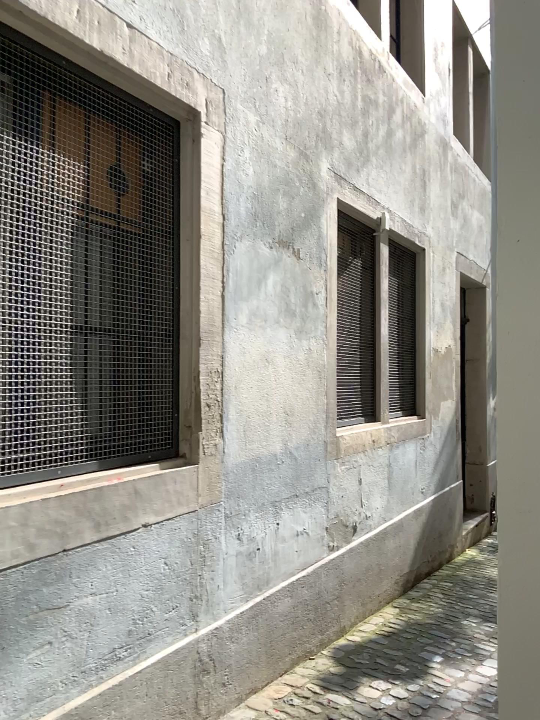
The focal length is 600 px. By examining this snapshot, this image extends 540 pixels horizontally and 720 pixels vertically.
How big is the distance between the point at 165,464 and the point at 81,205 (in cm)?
91

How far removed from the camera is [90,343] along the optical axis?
1.87 metres

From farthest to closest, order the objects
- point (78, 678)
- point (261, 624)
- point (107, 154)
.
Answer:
point (261, 624) → point (107, 154) → point (78, 678)

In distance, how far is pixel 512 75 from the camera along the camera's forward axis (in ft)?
4.07

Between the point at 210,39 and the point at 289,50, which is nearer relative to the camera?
the point at 210,39

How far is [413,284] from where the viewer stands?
4.58m

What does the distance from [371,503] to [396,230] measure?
5.97ft

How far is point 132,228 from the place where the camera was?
210 cm

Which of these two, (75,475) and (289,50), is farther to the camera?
(289,50)

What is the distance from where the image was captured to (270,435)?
262 cm

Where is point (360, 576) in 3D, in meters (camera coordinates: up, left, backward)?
(-1.25, -0.51, -3.43)

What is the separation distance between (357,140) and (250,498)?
2.19 m

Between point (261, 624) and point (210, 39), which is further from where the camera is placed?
point (261, 624)

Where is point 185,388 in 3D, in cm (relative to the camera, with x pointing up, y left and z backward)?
(-11, 31, -218)

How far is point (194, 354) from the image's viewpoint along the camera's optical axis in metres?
2.19

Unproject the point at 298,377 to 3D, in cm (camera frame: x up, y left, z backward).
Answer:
(-9, -13, -286)

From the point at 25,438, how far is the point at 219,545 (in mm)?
910

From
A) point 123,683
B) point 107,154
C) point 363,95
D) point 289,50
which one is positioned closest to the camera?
point 123,683

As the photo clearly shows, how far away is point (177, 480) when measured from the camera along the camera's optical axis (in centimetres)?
208

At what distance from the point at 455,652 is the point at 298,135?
2657mm

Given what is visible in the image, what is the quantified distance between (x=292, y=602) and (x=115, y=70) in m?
2.27

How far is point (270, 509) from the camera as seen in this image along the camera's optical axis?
2617 millimetres

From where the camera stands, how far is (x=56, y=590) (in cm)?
164
